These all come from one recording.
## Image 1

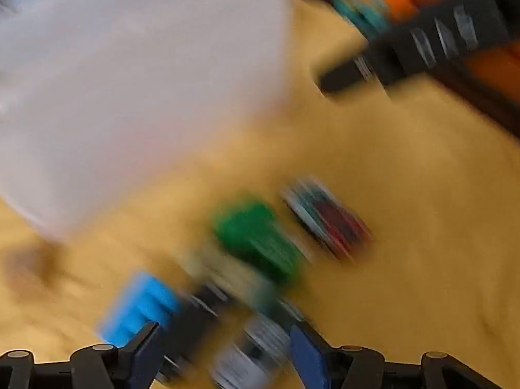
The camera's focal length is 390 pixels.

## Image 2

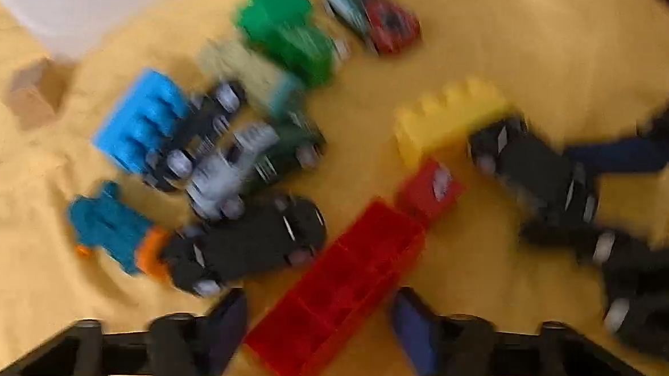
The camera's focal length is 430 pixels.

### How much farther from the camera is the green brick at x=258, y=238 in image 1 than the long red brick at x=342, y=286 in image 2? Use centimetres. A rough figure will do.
8 cm

